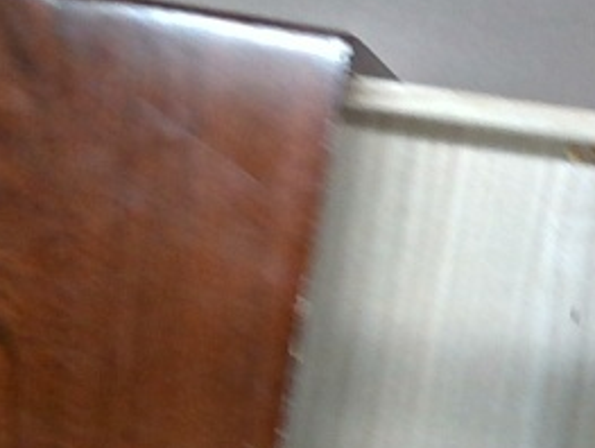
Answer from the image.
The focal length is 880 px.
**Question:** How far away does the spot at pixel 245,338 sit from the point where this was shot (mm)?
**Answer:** 296 mm

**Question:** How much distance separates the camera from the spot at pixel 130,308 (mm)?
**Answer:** 304 mm

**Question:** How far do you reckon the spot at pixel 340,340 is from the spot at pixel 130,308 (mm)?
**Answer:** 109 mm

